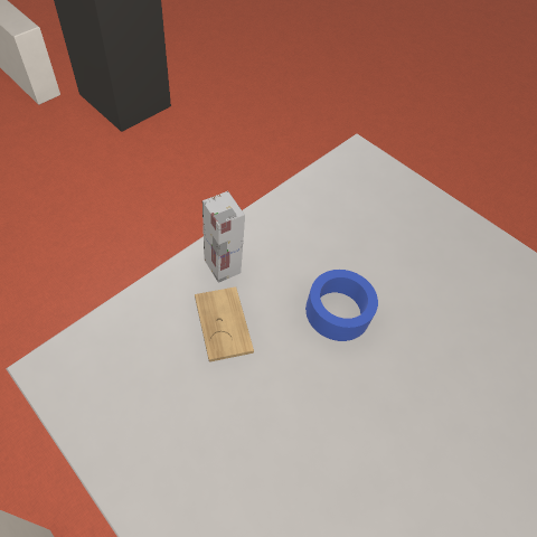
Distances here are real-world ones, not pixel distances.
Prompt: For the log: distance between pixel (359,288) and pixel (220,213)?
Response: 262 mm

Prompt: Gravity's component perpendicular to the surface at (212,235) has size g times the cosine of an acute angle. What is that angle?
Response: 90 degrees

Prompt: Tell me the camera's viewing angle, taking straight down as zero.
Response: 35 degrees

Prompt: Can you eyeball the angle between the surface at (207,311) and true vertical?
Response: 90 degrees

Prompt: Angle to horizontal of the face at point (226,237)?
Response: 90 degrees

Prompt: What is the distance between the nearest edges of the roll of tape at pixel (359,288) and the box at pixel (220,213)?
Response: 124 mm

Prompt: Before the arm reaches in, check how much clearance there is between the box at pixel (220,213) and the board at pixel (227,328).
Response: 19 mm

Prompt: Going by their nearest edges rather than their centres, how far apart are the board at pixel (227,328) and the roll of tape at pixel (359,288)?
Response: 103 mm

